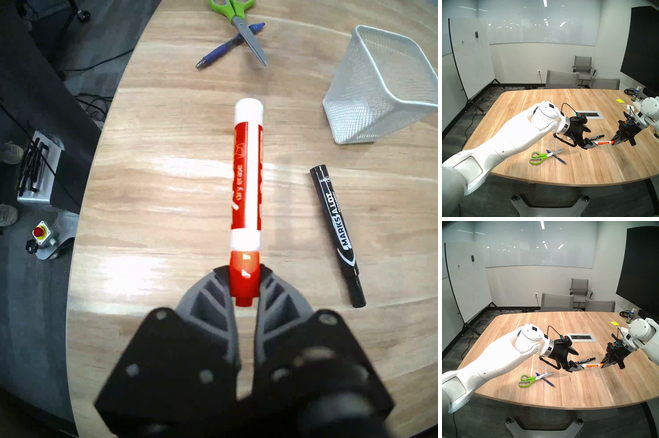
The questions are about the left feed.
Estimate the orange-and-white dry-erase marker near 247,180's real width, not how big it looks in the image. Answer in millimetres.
15 millimetres
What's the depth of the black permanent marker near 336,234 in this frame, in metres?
0.230 metres
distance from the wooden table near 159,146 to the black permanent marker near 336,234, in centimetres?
22.2 centimetres
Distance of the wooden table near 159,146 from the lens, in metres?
0.240 metres
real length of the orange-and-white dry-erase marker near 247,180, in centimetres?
11.7 centimetres
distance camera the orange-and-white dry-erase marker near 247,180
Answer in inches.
4.5 inches
